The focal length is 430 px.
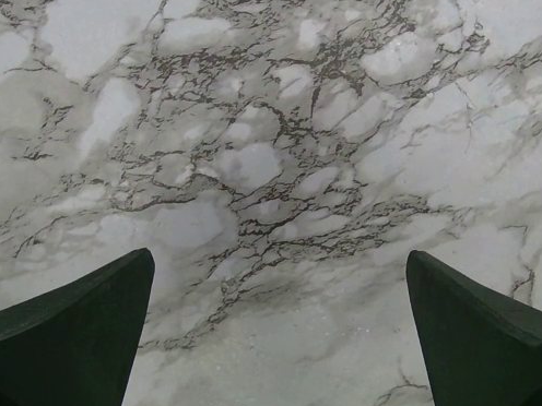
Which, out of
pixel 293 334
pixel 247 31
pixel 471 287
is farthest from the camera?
pixel 293 334

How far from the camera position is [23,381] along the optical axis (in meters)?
0.082

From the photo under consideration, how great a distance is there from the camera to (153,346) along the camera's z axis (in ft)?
0.725

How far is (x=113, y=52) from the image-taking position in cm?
20.3

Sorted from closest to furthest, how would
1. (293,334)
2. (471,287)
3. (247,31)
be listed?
(471,287)
(247,31)
(293,334)

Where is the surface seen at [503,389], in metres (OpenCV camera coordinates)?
(0.044, 0.035, 0.078)

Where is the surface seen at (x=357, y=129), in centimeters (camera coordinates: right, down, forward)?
(4.5, -3.8, 21.7)

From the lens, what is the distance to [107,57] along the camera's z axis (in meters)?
0.203

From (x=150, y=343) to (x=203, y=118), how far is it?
4.59 inches

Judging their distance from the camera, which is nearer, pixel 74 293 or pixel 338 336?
pixel 74 293

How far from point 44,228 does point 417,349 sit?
205mm

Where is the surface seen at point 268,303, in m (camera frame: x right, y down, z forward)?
(-0.001, 0.053, 0.224)

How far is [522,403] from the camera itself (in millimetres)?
70

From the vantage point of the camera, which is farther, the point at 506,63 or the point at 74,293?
the point at 506,63

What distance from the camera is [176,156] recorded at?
8.30 inches

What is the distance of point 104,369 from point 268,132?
13.3 centimetres

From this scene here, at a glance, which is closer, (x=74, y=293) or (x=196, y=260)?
(x=74, y=293)

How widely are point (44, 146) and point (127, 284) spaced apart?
0.110m

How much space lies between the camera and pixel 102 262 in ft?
0.702

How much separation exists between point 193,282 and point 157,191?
4.9 centimetres

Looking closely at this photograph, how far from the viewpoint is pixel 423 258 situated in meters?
0.133

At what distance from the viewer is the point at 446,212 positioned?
0.226 metres

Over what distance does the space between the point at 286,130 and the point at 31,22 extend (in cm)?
12.5
